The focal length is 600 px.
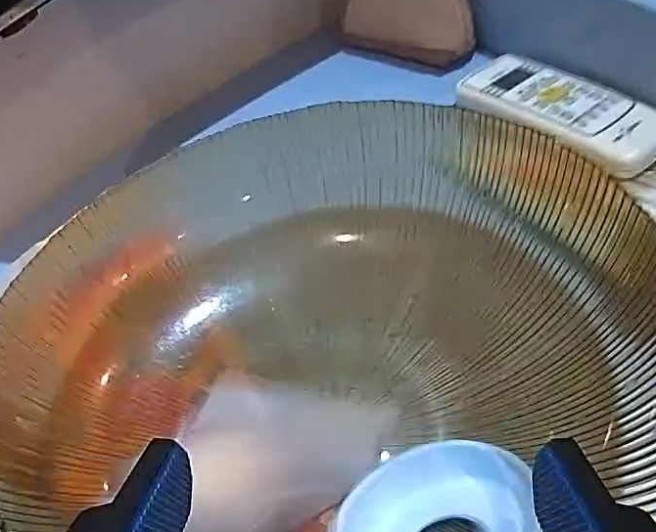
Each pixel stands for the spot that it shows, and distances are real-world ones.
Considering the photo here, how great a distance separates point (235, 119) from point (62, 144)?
0.14 metres

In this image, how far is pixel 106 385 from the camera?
0.899 ft

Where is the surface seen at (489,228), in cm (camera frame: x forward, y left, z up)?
(28.1, -7.7, 1.8)

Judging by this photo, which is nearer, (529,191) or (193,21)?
(529,191)

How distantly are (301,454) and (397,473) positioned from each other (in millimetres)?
46

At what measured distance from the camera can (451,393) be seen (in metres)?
0.24

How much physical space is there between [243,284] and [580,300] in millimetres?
161

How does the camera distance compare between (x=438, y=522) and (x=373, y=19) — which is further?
(x=373, y=19)

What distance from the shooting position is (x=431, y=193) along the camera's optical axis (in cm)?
30.2

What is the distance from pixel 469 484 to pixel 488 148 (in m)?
0.15

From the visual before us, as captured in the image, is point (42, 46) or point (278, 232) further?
point (42, 46)

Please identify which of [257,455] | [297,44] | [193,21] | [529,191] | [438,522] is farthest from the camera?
[297,44]

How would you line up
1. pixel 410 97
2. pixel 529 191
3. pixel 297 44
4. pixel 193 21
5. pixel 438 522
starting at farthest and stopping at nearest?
pixel 297 44
pixel 193 21
pixel 410 97
pixel 529 191
pixel 438 522

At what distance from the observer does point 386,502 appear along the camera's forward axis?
0.643ft

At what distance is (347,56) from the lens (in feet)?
1.49

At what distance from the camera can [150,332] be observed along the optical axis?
28.9 cm

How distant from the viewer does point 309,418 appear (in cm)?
24.5

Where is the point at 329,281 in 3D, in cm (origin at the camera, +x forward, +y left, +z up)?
(29.2, -0.1, -0.7)

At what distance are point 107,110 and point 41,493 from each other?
0.33 metres

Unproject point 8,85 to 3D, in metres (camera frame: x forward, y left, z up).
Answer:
(0.397, 0.243, 0.138)

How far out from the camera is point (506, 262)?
268 mm

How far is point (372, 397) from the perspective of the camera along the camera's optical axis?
24.7cm

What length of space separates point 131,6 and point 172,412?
12.35 inches
